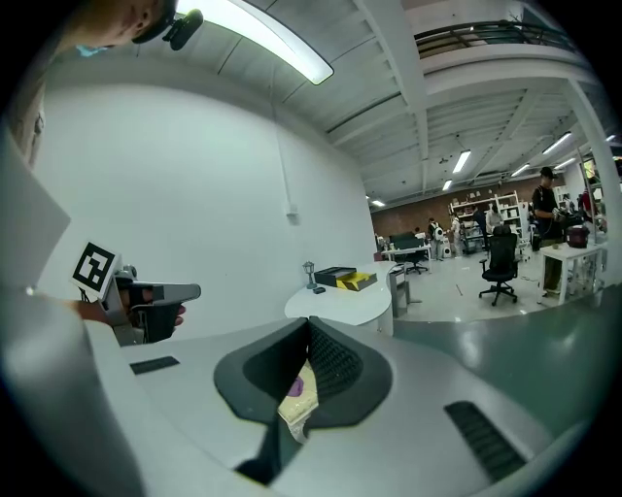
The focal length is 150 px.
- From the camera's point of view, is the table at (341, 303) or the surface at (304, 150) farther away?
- The surface at (304, 150)
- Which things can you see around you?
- I can see gripper jaws, a second hand-held gripper with a black-and-white square marker, white tables, a black office chair, shelves, ceiling lights and several people.
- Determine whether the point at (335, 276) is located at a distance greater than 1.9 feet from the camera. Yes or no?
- Yes
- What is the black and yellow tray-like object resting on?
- It is resting on the white table with the rounded edge.
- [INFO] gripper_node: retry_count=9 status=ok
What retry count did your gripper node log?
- 9 retries
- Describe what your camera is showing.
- A fisheye view shows my dark gripper jaws with a pale, purple-marked item between them, a white wall beyond, and a busy workshop with people, desks and chairs on the right.
